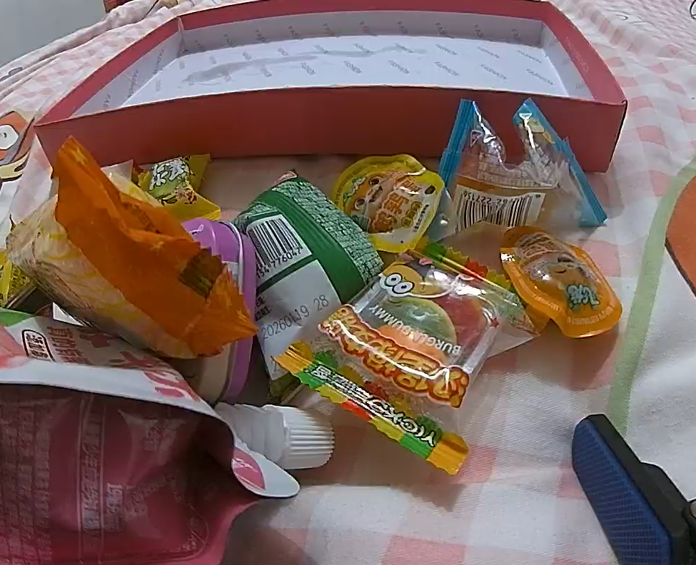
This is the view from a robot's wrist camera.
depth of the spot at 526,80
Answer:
I'd estimate 21.0cm.
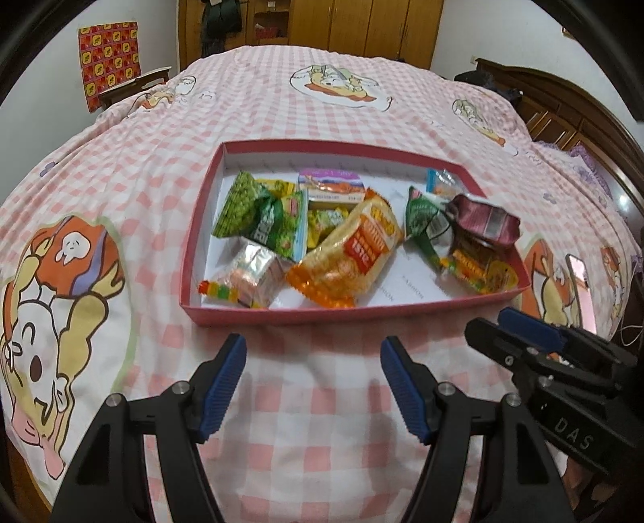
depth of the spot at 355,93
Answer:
I'd estimate 52.4cm.
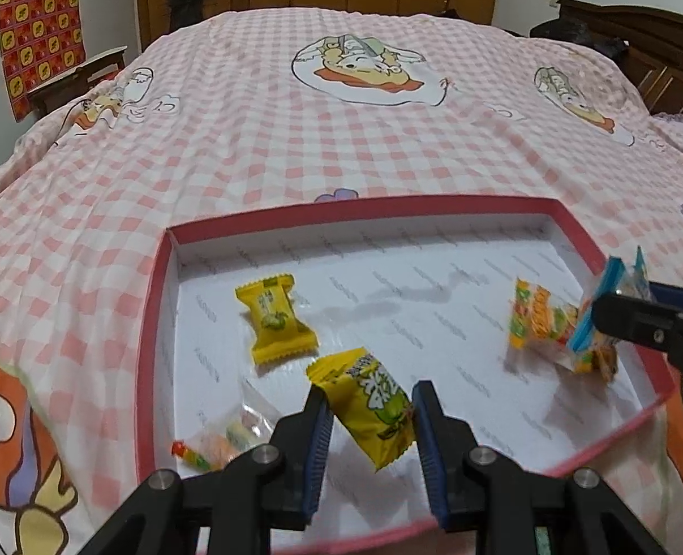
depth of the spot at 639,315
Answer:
I'd estimate 10.0cm.
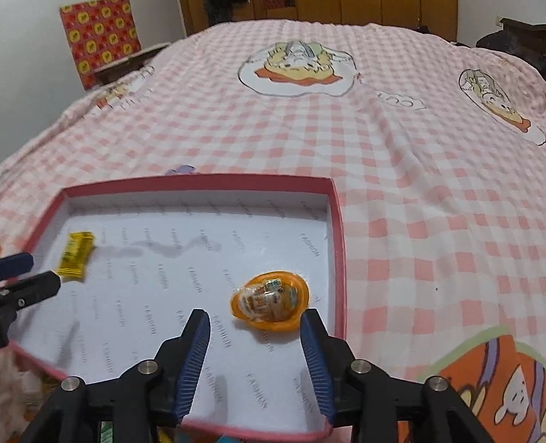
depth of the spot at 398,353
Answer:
I'd estimate 13.1cm.
